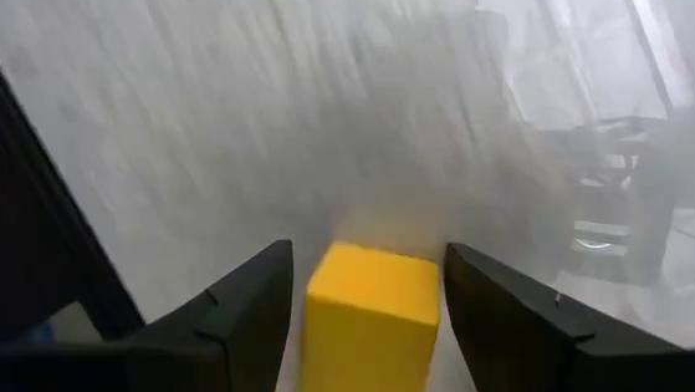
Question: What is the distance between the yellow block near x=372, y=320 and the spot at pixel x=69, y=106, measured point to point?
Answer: 11.6 centimeters

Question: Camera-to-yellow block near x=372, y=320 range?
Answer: 8.9 centimeters

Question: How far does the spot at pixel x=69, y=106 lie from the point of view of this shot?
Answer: 12.7 centimeters

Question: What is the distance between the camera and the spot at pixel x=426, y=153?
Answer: 10.7 centimeters

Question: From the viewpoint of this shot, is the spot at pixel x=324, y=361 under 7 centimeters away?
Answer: No

